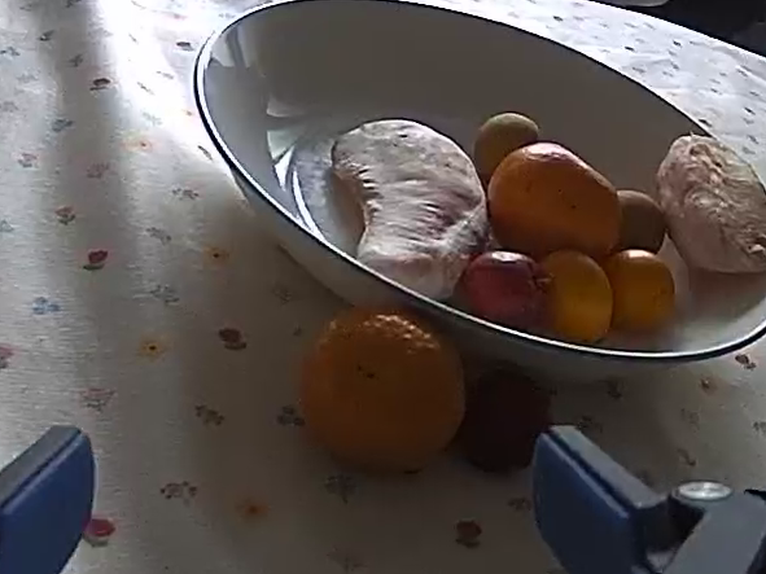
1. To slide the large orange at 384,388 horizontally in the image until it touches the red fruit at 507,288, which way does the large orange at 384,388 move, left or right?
right
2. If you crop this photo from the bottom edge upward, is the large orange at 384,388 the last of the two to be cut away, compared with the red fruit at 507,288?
no
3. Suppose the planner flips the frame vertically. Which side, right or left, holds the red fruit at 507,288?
right
